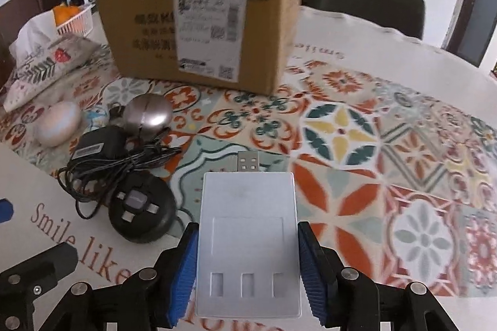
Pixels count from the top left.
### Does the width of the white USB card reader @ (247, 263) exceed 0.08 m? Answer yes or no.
no

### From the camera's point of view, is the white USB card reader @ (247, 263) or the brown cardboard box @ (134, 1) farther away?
the brown cardboard box

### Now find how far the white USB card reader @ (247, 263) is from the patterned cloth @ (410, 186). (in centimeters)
approximately 18 cm

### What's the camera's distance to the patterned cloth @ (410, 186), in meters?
approximately 0.19 m

